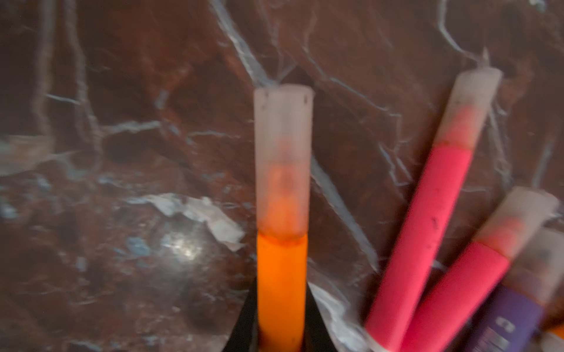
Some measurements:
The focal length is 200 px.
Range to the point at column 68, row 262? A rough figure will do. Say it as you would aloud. Four inches.
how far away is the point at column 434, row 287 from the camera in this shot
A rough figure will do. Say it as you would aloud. Four inches.
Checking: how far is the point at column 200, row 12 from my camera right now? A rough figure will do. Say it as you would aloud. Three inches.
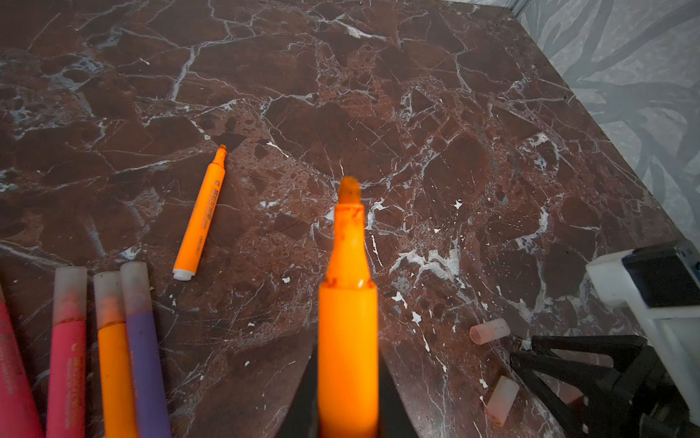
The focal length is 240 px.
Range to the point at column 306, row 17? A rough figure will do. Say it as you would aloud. Fourteen inches.
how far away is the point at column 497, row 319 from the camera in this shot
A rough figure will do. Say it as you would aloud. Ten inches.
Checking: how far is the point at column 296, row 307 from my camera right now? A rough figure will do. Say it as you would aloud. Eight inches.
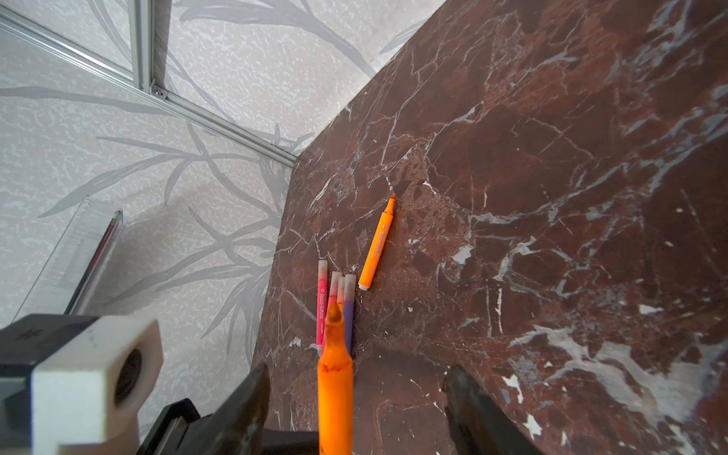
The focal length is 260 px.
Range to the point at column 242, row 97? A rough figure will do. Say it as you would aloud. Twenty-five inches.
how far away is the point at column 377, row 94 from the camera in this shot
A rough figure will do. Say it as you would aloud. Nineteen inches.
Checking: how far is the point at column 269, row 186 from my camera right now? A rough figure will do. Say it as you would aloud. Thirty-one inches.
